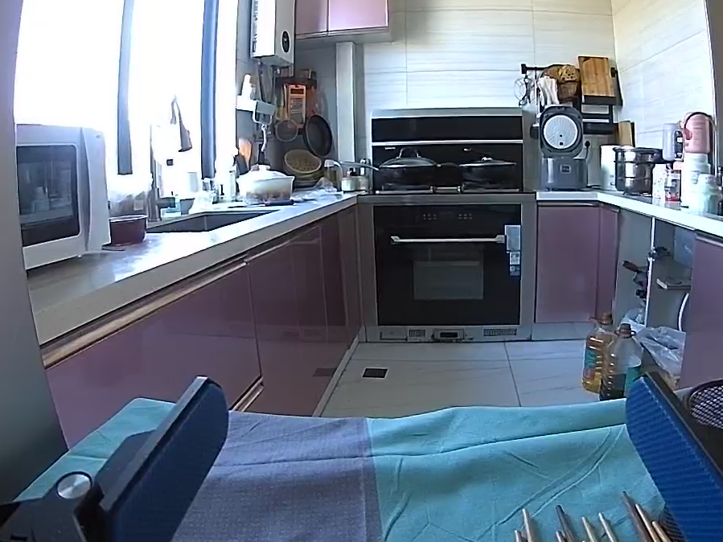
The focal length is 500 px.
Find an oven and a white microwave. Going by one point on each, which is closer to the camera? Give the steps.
Oven: pixel (449, 262), depth ~ 242.7 cm
White microwave: pixel (64, 223), depth ~ 68.6 cm
Compare the depths: 68.6 < 242.7
Closer to the camera: white microwave
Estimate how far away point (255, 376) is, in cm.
111.8
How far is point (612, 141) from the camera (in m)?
2.69
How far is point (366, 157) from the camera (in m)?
2.84
